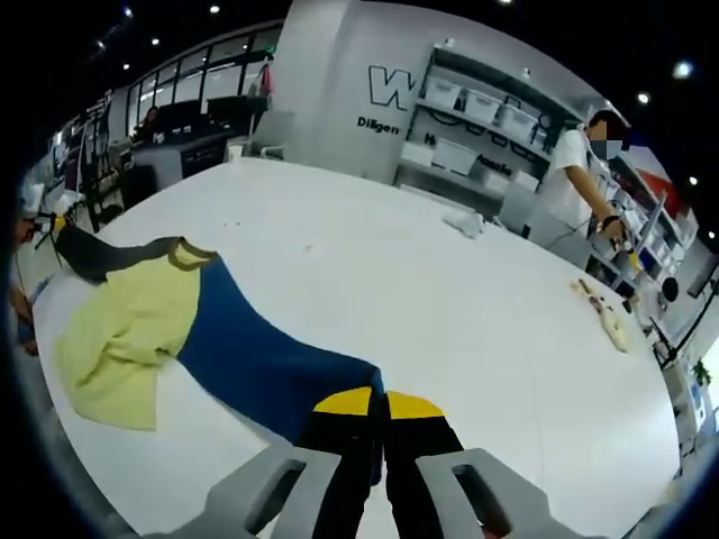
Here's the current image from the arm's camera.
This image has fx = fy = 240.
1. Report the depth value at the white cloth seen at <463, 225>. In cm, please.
73.6 centimeters.
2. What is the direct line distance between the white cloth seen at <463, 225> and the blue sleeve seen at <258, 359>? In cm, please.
71.3 centimeters.
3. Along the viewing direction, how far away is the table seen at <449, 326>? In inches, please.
15.6 inches.
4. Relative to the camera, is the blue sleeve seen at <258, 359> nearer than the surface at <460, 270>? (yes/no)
Yes.
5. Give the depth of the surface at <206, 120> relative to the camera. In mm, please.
1864 millimeters.
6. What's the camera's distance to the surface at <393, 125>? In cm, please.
210.7 centimeters.
